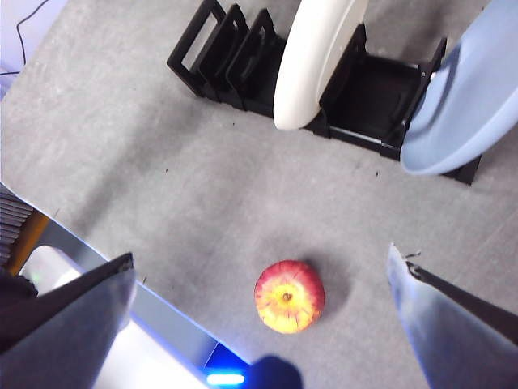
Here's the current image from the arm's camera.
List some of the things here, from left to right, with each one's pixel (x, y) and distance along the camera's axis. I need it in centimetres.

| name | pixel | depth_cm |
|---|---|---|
| white plate | [320, 31] | 30.2 |
| black dish rack | [369, 101] | 45.4 |
| white plate | [470, 103] | 35.1 |

